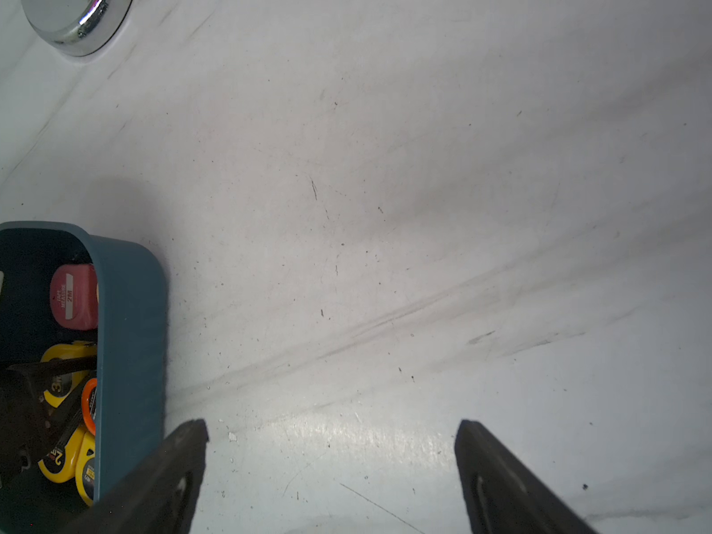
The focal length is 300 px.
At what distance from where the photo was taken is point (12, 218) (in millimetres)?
316

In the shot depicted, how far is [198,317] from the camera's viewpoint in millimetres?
248

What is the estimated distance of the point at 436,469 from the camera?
0.660ft

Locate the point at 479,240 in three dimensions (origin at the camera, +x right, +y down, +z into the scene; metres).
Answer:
(0.076, -0.015, 0.195)

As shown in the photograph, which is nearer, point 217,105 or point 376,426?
point 376,426

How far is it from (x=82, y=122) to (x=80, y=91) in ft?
0.10

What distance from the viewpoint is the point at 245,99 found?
9.30 inches

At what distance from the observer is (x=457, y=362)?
19.8 cm

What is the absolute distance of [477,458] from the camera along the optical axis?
3.51 inches

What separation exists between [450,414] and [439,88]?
7.77 inches

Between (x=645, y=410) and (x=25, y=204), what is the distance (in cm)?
56.8

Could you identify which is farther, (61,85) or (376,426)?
(61,85)

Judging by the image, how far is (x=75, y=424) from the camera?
0.774 ft

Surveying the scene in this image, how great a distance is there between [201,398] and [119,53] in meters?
0.32

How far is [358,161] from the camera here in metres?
0.21

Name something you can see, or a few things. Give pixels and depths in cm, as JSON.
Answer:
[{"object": "pink tape measure", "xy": [72, 297], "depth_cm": 25.6}]

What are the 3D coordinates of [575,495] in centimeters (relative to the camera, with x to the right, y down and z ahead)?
(12.5, 12.2, 18.3)
